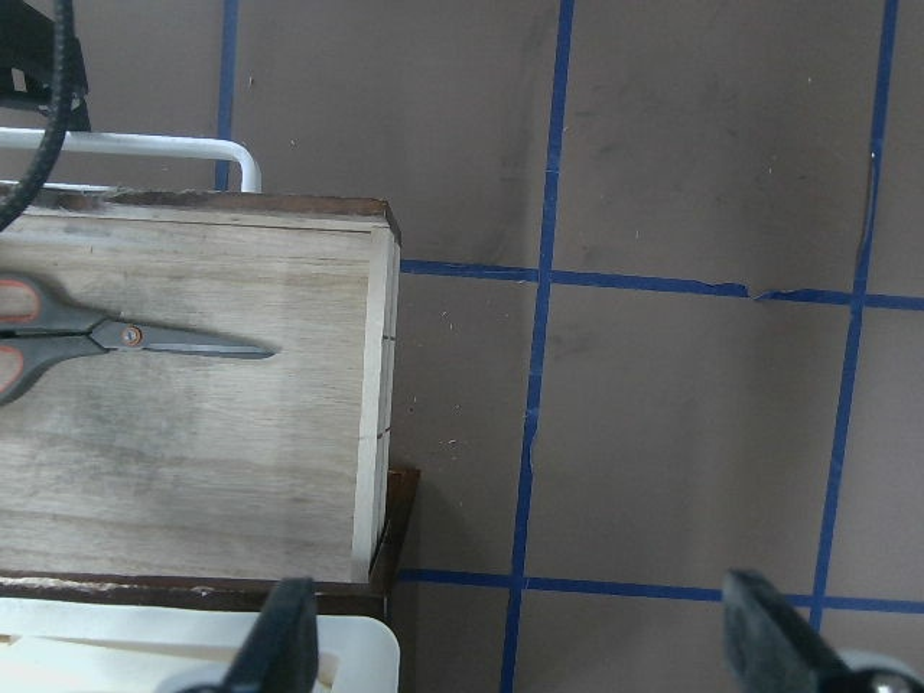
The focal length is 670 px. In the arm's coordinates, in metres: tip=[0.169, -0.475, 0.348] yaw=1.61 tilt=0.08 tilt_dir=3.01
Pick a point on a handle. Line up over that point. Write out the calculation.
Handle: pixel (26, 357)
Spot straight below the gripper: (479, 413)
Offset right in the picture ≈ -0.219 m
Offset up in the picture ≈ 0.055 m
Picture right, in the arm's axes = (cos(yaw), sin(yaw)) = (cos(1.61), sin(1.61)) = (-0.039, 0.999)
Picture up, in the arm's axes = (-sin(yaw), cos(yaw)) = (-0.999, -0.039)
Move = offset right × picture right + offset up × picture up = -0.219 × (-0.039, 0.999) + 0.055 × (-0.999, -0.039) = (-0.046, -0.221) m
Target = tip + move = (0.169, -0.475) + (-0.046, -0.221) = (0.123, -0.696) m
Length of the move = √((-0.046)² + (-0.221)²) = 0.226 m
Lined up before moving (within 0.02 m)? 0.226 ≥ 0.02, so no
